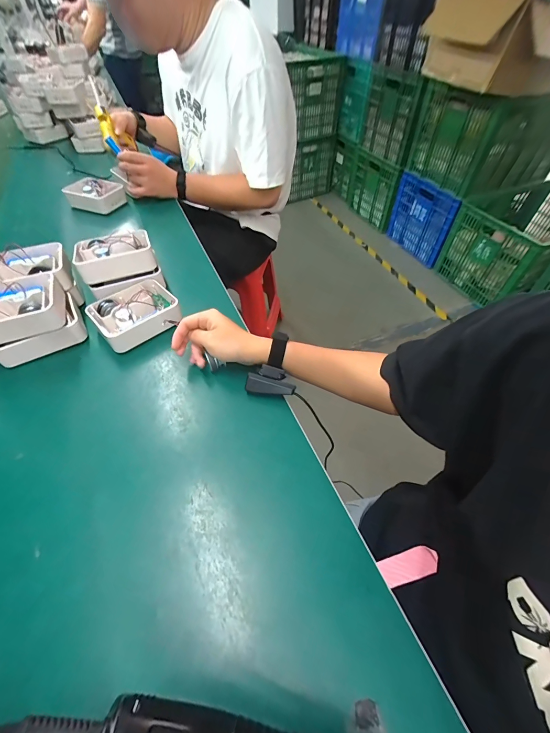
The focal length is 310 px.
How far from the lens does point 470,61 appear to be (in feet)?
3.710

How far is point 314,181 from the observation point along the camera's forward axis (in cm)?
205.1

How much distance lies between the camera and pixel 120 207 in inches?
31.18

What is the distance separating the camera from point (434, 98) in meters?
1.355

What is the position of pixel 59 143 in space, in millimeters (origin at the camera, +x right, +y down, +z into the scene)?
(-723, -747, 1028)

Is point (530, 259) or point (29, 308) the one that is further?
point (530, 259)

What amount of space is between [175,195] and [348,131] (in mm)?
1540

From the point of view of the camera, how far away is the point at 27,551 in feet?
1.118

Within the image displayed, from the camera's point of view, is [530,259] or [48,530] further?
[530,259]

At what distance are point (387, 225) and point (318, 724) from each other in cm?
197.9

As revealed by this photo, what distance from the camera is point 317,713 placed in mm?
262

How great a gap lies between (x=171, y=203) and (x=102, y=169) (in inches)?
12.25

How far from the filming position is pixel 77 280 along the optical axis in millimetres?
549

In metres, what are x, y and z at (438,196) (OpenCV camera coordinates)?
(0.799, -0.830, 1.498)

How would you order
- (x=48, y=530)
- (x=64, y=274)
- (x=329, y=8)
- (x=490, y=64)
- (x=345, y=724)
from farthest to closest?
(x=329, y=8), (x=490, y=64), (x=64, y=274), (x=48, y=530), (x=345, y=724)

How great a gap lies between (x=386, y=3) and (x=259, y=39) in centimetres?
124.9

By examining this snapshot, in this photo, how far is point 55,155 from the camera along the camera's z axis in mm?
971

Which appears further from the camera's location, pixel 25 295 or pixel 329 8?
pixel 329 8

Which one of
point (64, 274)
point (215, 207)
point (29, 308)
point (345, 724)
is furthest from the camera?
point (215, 207)

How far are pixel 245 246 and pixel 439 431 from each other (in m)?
0.796

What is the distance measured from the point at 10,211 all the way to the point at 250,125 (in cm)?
65.0

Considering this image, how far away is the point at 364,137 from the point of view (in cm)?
174.1

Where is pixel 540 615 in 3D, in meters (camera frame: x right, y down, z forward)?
(0.182, 0.171, 0.210)
